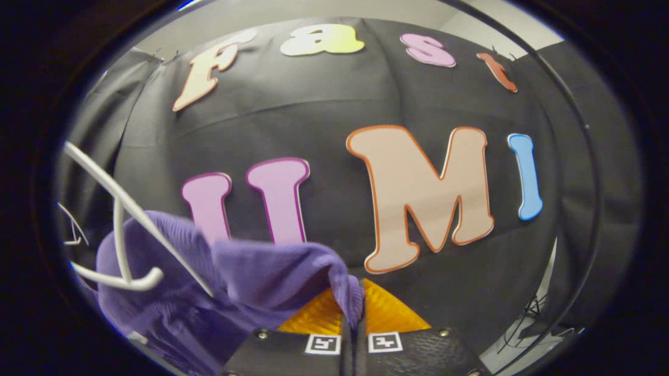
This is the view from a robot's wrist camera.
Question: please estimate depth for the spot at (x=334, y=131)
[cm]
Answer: 34.6 cm

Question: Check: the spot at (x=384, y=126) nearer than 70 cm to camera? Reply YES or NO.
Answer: YES

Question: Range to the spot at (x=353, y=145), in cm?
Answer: 32.0 cm

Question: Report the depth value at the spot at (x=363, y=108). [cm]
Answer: 35.5 cm

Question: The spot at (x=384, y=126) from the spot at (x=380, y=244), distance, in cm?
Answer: 23.9 cm

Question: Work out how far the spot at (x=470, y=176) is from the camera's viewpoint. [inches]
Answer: 13.3 in

